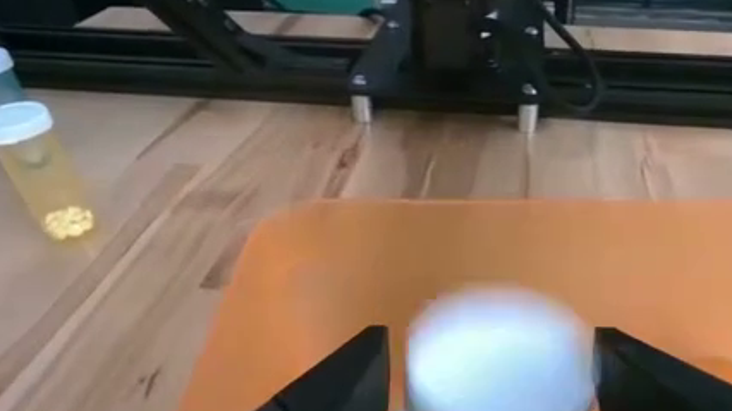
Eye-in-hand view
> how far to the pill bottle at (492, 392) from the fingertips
The pill bottle at (492, 392) is 1.4 centimeters away.
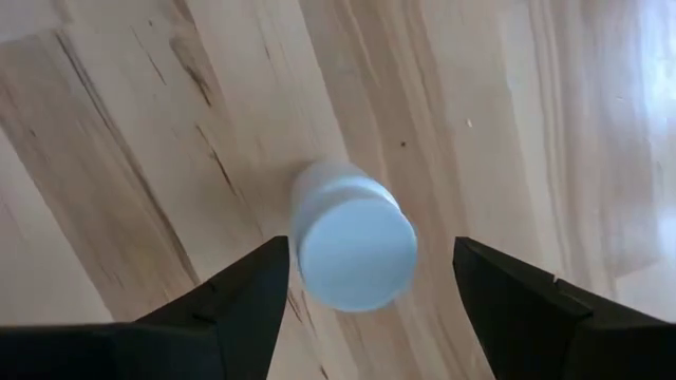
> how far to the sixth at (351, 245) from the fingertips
The sixth at (351, 245) is 1.6 centimeters away.
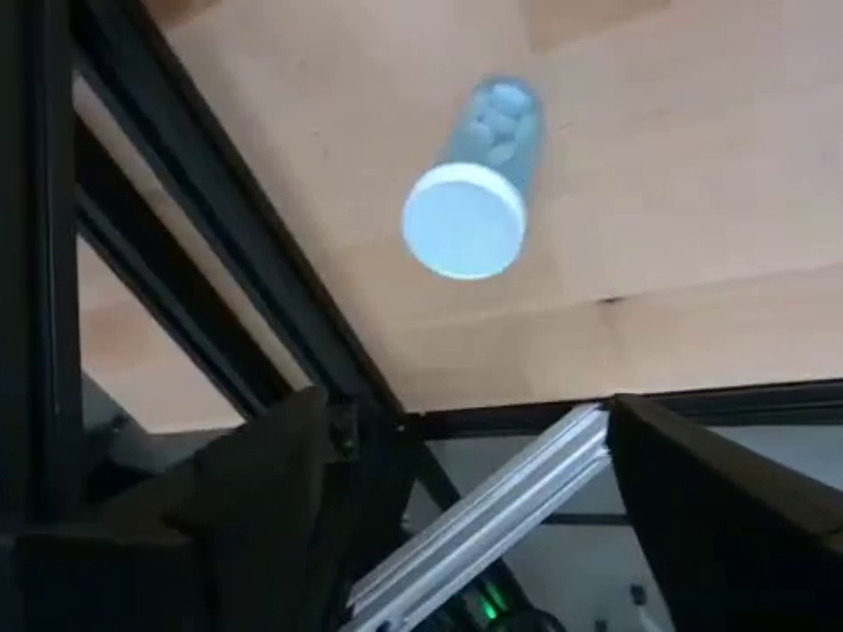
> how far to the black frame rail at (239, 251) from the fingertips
The black frame rail at (239, 251) is 13.3 centimeters away.
